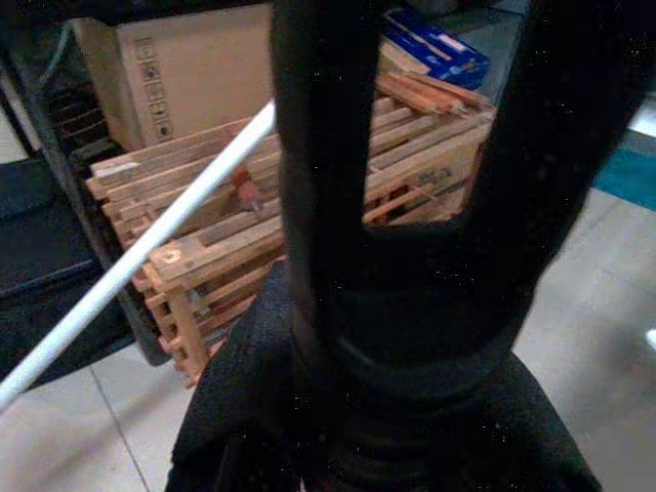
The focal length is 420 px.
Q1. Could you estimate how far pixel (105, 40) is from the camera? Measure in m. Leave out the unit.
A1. 0.499

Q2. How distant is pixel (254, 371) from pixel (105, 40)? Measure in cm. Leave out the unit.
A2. 57.5

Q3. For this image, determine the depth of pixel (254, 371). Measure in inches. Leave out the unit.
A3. 2.4

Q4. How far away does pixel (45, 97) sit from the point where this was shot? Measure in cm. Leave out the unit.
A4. 48.4

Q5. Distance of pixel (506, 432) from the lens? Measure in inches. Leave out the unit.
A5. 2.5

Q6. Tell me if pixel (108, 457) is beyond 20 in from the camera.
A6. Yes.

